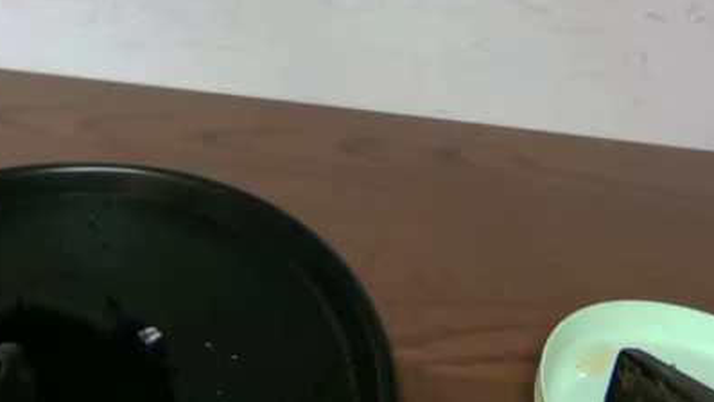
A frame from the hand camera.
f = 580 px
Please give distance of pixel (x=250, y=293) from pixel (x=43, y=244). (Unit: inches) 5.5 inches
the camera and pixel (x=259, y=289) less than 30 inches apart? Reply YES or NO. YES
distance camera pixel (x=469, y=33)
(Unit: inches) 22.7 inches
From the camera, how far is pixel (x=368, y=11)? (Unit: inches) 22.2 inches
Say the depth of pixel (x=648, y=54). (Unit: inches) 23.1 inches
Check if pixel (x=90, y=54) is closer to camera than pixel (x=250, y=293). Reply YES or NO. NO
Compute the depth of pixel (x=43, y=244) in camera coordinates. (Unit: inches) 14.3 inches
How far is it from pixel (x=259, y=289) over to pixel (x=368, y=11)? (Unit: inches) 12.7 inches
